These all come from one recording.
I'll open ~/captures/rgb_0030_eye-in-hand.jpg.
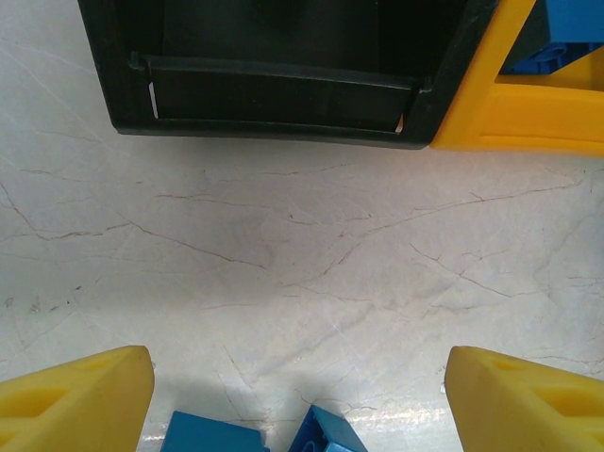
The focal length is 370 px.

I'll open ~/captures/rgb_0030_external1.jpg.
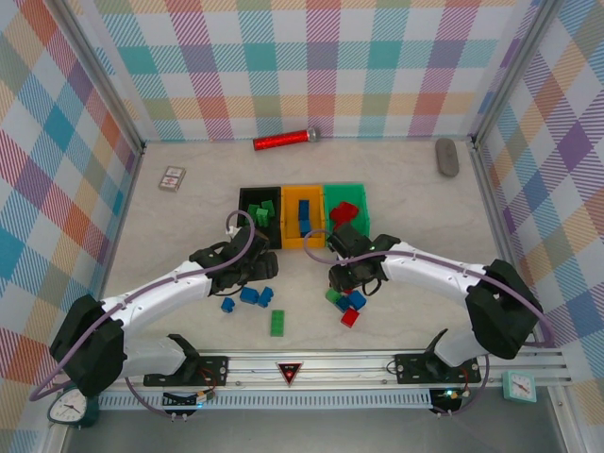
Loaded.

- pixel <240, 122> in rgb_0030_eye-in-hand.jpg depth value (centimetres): 13
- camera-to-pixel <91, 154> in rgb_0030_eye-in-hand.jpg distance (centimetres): 15
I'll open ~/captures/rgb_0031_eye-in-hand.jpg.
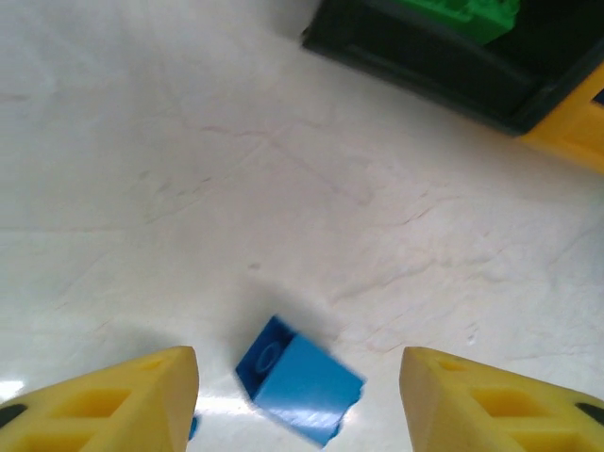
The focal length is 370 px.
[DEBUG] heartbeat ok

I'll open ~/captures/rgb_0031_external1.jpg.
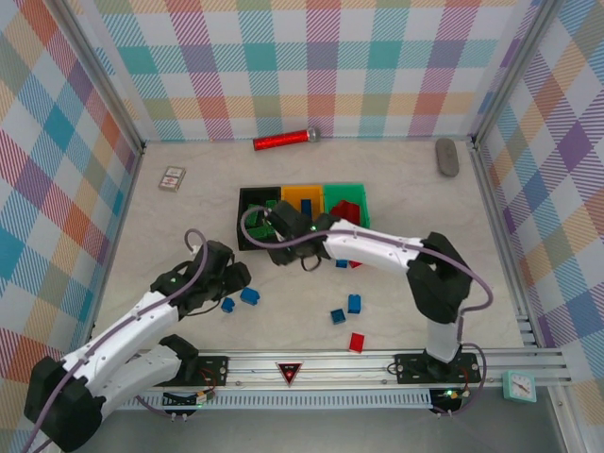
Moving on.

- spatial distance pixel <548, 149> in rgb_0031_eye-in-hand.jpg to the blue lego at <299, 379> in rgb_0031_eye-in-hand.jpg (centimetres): 17
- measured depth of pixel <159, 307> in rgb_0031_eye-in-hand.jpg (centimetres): 15
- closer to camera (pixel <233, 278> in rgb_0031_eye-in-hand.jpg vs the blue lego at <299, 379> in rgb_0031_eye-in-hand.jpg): blue lego at <299, 379> in rgb_0031_eye-in-hand.jpg
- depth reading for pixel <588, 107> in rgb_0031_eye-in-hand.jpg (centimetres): 17
